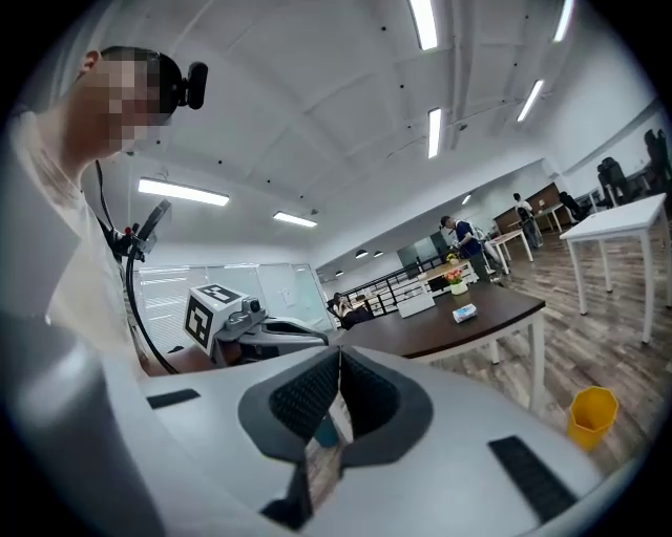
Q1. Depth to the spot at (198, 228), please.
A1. About 2.52 metres

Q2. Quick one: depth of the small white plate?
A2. Not in the image

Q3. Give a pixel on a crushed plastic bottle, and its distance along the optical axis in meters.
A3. No crushed plastic bottle in this image

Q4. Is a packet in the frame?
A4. Yes

